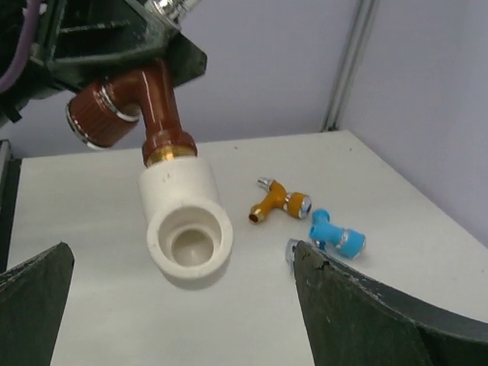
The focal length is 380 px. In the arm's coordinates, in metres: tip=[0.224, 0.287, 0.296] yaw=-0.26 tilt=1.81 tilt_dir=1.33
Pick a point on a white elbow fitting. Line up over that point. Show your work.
White elbow fitting: pixel (190, 237)
Going straight down, the gripper lands at: (182, 266)
Error right in the picture ~ 0.002 m
Error up in the picture ~ 0.011 m
Picture right, in the arm's axes = (cos(yaw), sin(yaw)) = (cos(-0.26), sin(-0.26)) = (0.966, -0.257)
Picture up, in the arm's axes = (-sin(yaw), cos(yaw)) = (0.257, 0.966)
Move = error right * picture right + error up * picture up = 0.002 * (0.966, -0.257) + 0.011 * (0.257, 0.966) = (0.005, 0.010) m
New position = tip + move = (0.224, 0.287) + (0.005, 0.010) = (0.229, 0.297) m
Distance to move = sqrt(0.005**2 + 0.010**2) = 0.011 m
Lined up before the move (within 0.02 m)? 0.011 < 0.02, so yes
